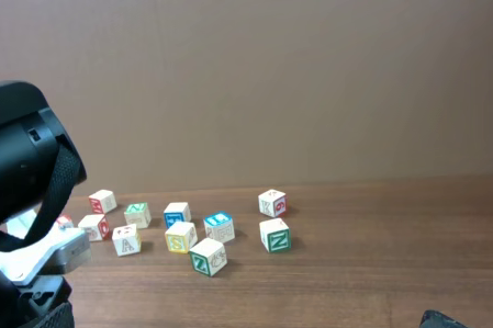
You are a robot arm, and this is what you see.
- Drawing a vertical divider line midway between the top cube seen at (272, 199) and the pale wooden cube seen at (181, 237), which side of it is the top cube seen at (272, 199) on, right or left?
= right
- If the image were flipped so that up becomes down, which side of the top cube seen at (272, 199) would the pale wooden cube seen at (181, 237) be on, left or right?
= left
